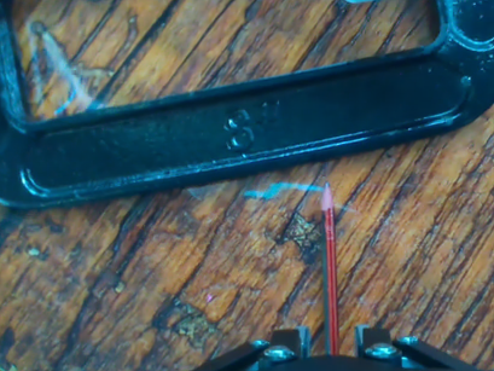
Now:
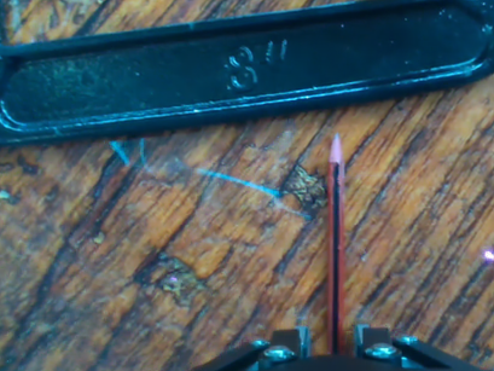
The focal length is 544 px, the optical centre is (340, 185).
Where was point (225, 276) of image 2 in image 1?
[233, 319]
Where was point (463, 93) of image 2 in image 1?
[448, 139]
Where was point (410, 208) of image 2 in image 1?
[402, 249]
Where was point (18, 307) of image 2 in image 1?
[51, 352]
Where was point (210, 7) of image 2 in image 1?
[210, 74]
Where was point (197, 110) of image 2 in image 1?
[201, 169]
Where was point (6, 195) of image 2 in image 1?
[36, 252]
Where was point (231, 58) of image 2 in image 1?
[230, 120]
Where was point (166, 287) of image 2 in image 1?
[181, 330]
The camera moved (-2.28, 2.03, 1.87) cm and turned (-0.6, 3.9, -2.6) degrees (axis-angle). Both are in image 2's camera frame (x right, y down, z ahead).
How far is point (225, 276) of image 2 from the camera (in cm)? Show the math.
Match in image 1: (233, 319)
Lens distortion: small
Without the rotation = (233, 319) rotated by (0.6, -3.9, 2.6) degrees = (188, 309)
Disparity in x = 188 − 225 = -37 px
Pixels from centre = 188 − 340 = -152 px
Depth = (focal length × move right − pixels from centre × move ahead) / disparity = (544 × (-2.28) − (-152) × 1.87) / (-37) = (-1240.32 − (-284.24)) / (-37) = -956.08 / (-37) = 25.8 cm
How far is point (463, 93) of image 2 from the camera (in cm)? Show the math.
Match in image 1: (448, 139)
Lens distortion: small
Without the rotation = (448, 139) rotated by (0.6, -3.9, 2.6) degrees = (412, 138)
Disparity in x = 412 − 463 = -51 px
Pixels from centre = 412 − 340 = 72 px
Depth = (focal length × move right − pixels from centre × move ahead) / disparity = (544 × (-2.28) − 72 × 1.87) / (-51) = (-1240.32 − 134.64) / (-51) = -1374.96 / (-51) = 27.0 cm
